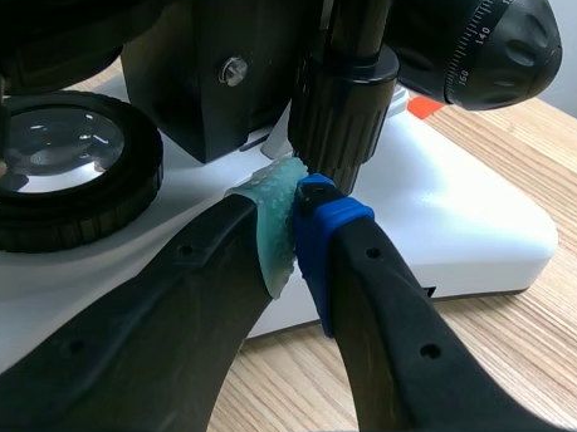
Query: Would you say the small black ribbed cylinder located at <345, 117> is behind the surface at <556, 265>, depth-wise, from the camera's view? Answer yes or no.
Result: No
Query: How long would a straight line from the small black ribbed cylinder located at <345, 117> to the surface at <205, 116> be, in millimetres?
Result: 49mm
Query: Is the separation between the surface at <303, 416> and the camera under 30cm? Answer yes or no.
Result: Yes
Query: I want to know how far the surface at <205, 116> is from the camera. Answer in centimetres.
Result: 15.6cm
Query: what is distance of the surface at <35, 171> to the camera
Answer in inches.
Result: 5.9in
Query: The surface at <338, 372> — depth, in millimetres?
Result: 208mm
